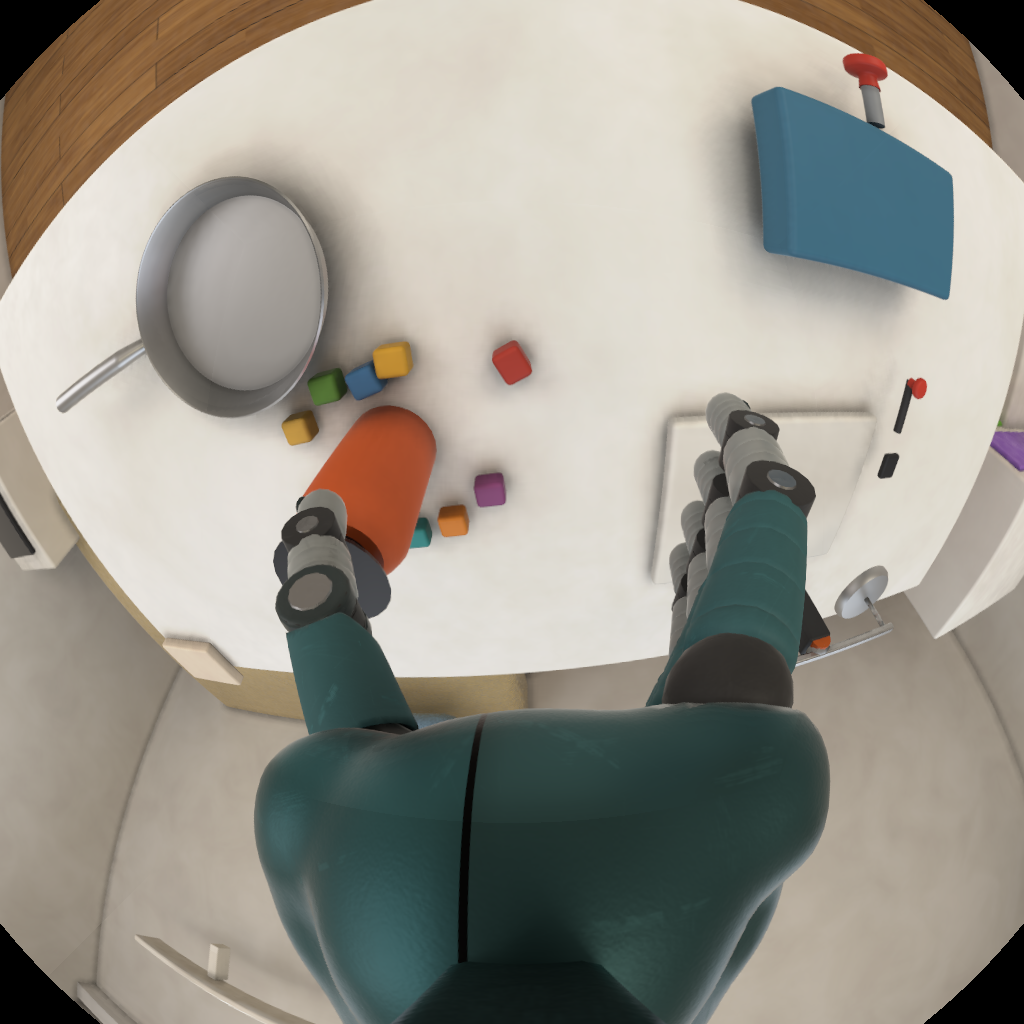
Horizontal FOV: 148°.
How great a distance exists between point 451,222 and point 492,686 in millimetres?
1229

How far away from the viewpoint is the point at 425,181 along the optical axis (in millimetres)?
202

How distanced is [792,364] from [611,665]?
1550mm

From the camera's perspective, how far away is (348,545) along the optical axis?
0.191 m

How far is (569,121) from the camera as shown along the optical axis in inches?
6.85

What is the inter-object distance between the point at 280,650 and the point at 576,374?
607mm

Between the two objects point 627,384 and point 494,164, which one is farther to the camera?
point 627,384

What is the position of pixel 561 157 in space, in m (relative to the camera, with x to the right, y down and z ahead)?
(0.034, -0.242, 0.193)

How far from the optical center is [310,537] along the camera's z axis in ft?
0.376

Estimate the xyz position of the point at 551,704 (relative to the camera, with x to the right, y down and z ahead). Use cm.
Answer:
(16.2, 79.1, 149.0)

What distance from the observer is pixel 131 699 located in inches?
50.59

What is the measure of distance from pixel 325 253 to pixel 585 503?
1.031 ft

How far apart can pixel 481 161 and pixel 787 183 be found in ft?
0.675

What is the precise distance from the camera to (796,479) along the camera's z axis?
0.237ft

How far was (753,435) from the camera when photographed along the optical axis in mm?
89

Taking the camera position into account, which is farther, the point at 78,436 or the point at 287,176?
the point at 78,436

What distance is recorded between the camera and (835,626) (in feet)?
4.781

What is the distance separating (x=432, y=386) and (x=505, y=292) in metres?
0.094

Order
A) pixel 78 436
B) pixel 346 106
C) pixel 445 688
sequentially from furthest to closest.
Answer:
pixel 445 688
pixel 78 436
pixel 346 106

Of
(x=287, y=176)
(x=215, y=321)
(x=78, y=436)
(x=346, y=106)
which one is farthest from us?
(x=78, y=436)

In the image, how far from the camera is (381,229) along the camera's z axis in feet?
0.730

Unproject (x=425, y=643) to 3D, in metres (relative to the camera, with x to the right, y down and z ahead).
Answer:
(-0.119, 0.181, 0.517)

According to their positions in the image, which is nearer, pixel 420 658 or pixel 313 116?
pixel 313 116
